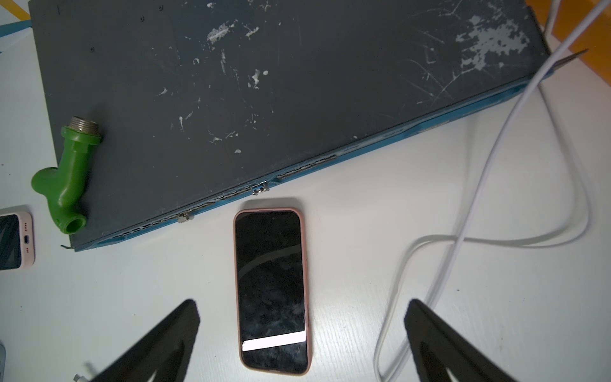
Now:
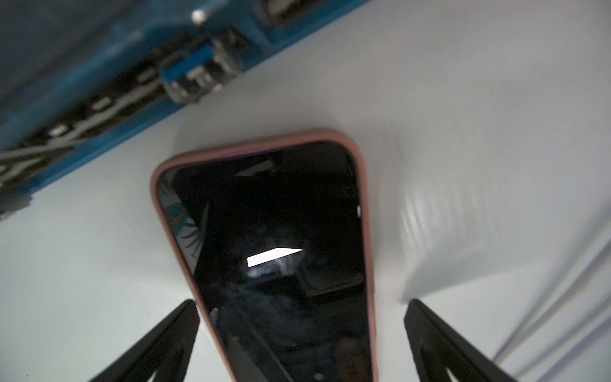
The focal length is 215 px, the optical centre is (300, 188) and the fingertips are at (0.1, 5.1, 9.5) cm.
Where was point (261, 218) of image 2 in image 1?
[267, 234]
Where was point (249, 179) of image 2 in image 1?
[265, 219]
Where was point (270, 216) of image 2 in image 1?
[271, 234]
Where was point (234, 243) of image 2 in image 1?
[256, 244]
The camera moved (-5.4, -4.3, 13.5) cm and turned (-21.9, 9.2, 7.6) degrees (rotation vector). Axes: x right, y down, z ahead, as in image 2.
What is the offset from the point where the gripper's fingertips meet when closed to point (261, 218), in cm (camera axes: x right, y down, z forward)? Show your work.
Match in image 1: (267, 234)
Lens distortion: small
Corrected for the turn = (267, 234) rotated by (21.9, -9.2, -7.6) degrees = (232, 157)
Disparity in y = 157 - 218 = -61 px
Pixels from centre = 157 - 188 = -31 px
Depth = (focal length · move down - pixels from centre · move ahead) / disparity = (215 · (-4.3) - (-31) · 13.5) / (-61) = (-924.5 - (-418.5)) / (-61) = -506 / (-61) = 8.3 cm
Right of the camera = (x - centre x) · depth / focal length = (261 - 300) · 8.3 / 215 = -1.5 cm
Down from the camera = (y - centre y) · depth / focal length = (218 - 188) · 8.3 / 215 = 1.2 cm
Offset = (right, down, depth) - fingertips = (-1.5, 1.2, 8.3) - (0.1, 5.1, 9.5) = (-1.6, -3.9, -1.2) cm
Is that point where the fingertips would close? no
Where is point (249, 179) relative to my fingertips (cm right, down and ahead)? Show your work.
Match in image 1: (265, 219)
Lens distortion: small
Corrected for the turn = (265, 219) rotated by (21.9, -9.2, -7.6) degrees = (226, 142)
Disparity in y = 142 - 179 = -37 px
Pixels from centre = 142 - 188 = -46 px
Depth = (focal length · move down - pixels from centre · move ahead) / disparity = (215 · (-4.3) - (-46) · 13.5) / (-37) = (-924.5 - (-621)) / (-37) = -303.5 / (-37) = 8.2 cm
Right of the camera = (x - centre x) · depth / focal length = (249 - 300) · 8.2 / 215 = -1.9 cm
Down from the camera = (y - centre y) · depth / focal length = (179 - 188) · 8.2 / 215 = -0.3 cm
Offset = (right, down, depth) - fingertips = (-1.9, -0.3, 8.2) - (0.1, 5.1, 9.5) = (-2.0, -5.4, -1.3) cm
Is that point where the fingertips would close? no
